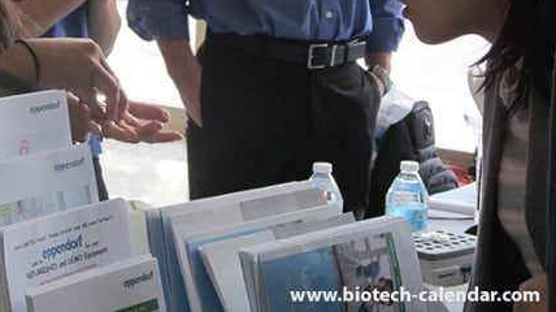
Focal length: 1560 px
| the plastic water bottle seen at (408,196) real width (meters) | 0.08 |
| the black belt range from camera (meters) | 3.14 |
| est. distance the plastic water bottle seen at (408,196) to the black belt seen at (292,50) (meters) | 0.41 |
